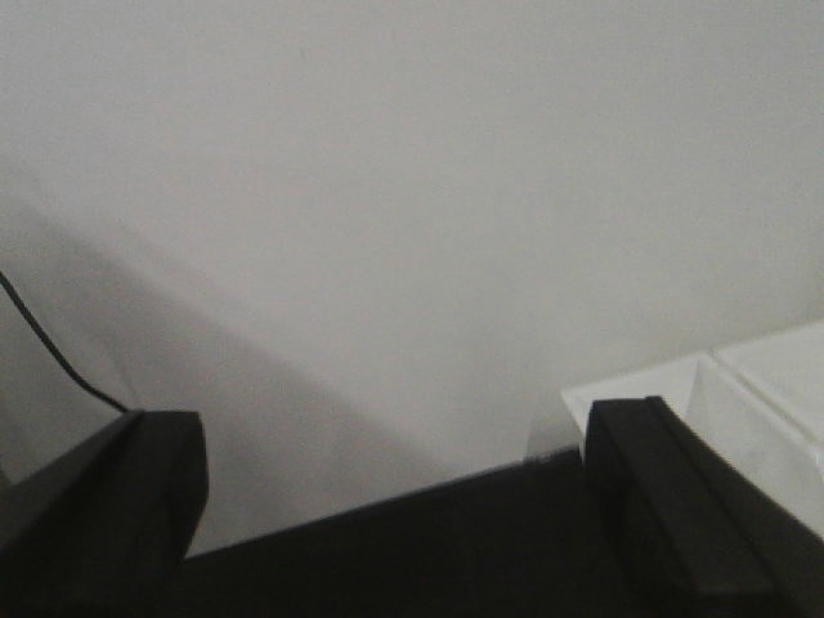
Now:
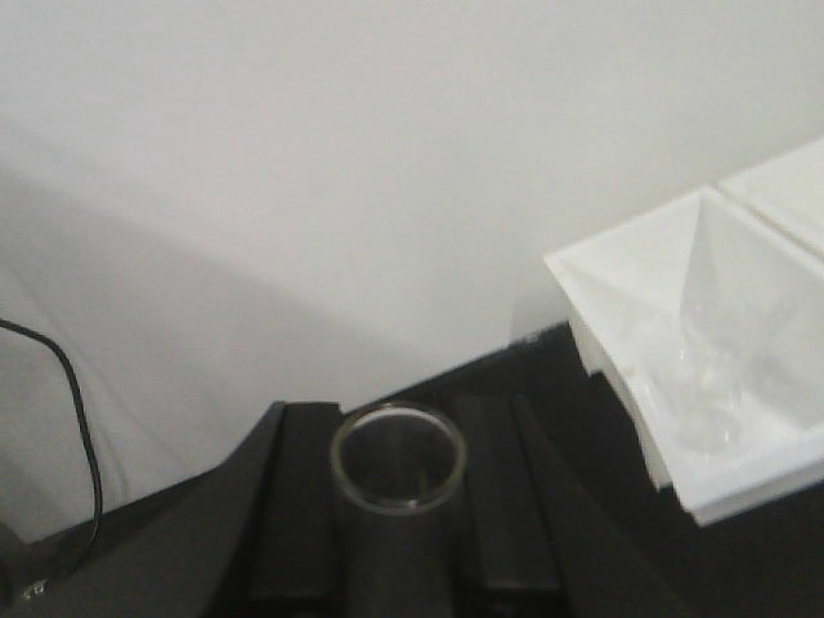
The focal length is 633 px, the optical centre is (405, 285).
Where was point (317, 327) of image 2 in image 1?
[358, 422]
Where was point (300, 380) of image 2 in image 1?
[335, 467]
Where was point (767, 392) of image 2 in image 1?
hidden
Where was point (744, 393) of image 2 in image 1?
hidden
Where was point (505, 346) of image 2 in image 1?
[520, 462]
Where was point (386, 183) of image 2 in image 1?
[436, 309]
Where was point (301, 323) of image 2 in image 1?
[345, 417]
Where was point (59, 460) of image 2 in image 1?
hidden
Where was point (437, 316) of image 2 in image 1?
[462, 427]
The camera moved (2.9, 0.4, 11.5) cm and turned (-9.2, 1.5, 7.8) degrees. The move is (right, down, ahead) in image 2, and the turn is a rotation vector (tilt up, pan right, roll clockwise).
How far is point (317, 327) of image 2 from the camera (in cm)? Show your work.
Match in image 1: (358, 422)
Lens distortion: small
Without the rotation = (358, 422) rotated by (9.2, -1.5, -7.8) degrees = (354, 325)
Parallax in x = 354 - 317 = 37 px
Pixels from centre = 354 - 405 = -51 px
Depth = (focal length * move right - pixels from centre * move ahead) / parallax = (633 * 2.9 - (-51) * 11.5) / 37 = (1835.7 - (-586.5)) / 37 = 2422.2 / 37 = 65.5 cm
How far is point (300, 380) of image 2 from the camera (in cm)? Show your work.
Match in image 1: (335, 467)
Lens distortion: small
Without the rotation = (335, 467) rotated by (9.2, -1.5, -7.8) degrees = (339, 370)
Parallax in x = 339 - 300 = 39 px
Pixels from centre = 339 - 405 = -66 px
Depth = (focal length * move right - pixels from centre * move ahead) / parallax = (633 * 2.9 - (-66) * 11.5) / 39 = (1835.7 - (-759)) / 39 = 2594.7 / 39 = 66.5 cm
